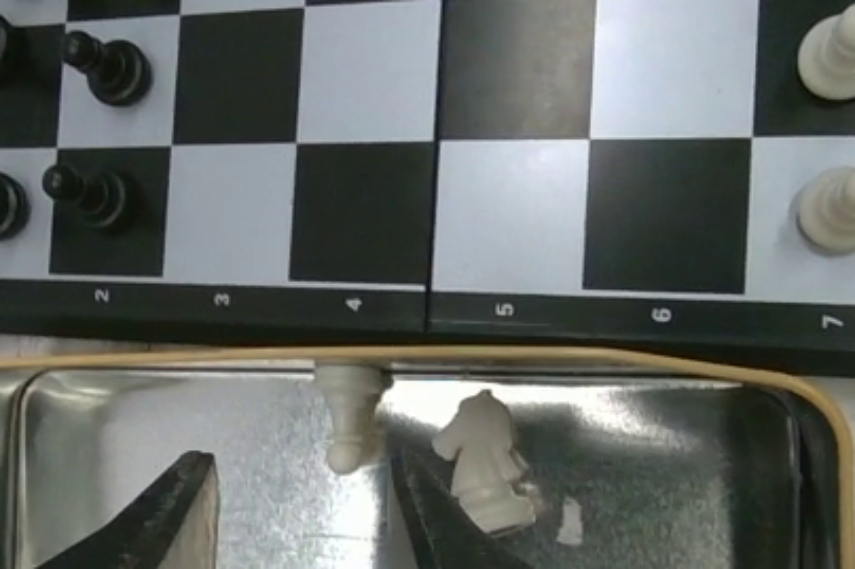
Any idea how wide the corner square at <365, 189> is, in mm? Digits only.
31

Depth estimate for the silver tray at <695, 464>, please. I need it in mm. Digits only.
194

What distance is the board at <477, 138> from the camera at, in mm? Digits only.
196

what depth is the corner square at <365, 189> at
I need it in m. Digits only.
0.203

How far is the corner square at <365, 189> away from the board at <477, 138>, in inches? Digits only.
1.0

